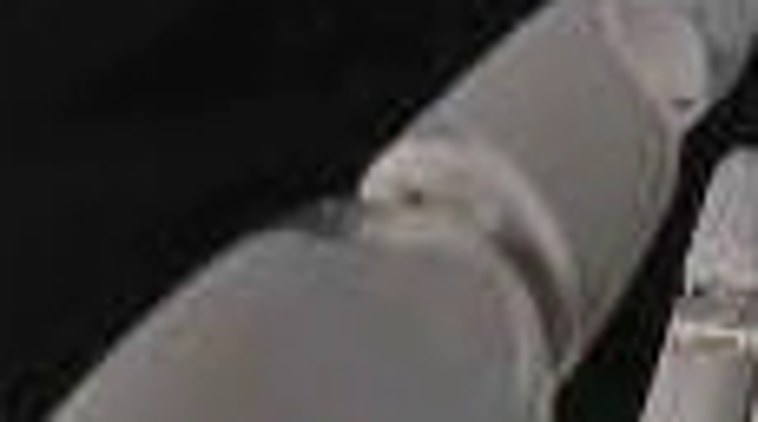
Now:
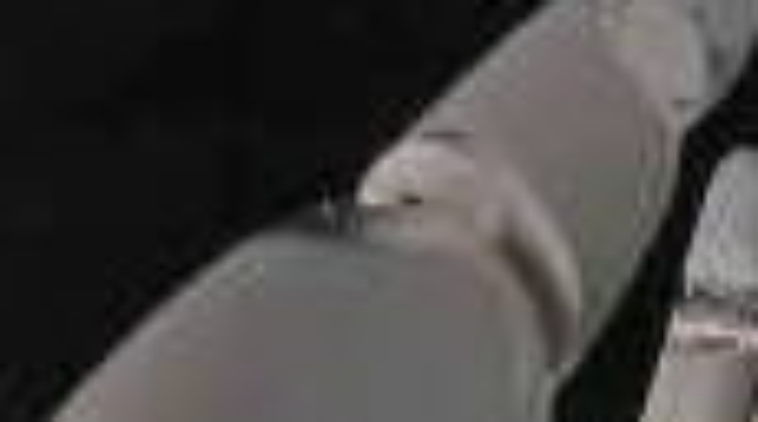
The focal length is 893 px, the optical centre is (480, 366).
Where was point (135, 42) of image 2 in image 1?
[112, 44]
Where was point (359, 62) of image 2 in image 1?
[332, 47]
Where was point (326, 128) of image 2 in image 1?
[317, 128]
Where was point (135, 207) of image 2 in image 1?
[117, 203]
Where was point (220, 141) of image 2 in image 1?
[199, 133]
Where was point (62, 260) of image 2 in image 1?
[47, 260]
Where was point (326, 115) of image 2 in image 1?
[314, 114]
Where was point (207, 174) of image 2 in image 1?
[187, 166]
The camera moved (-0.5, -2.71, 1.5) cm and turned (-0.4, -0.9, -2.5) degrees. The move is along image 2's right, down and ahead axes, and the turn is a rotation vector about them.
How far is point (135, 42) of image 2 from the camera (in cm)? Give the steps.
Match in image 1: (112, 44)
Lens distortion: too large to triangulate
Depth by eye ≈ 88.0 cm
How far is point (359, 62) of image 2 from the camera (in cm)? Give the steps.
Match in image 1: (332, 47)
Lens distortion: too large to triangulate
Depth by eye ≈ 76.4 cm
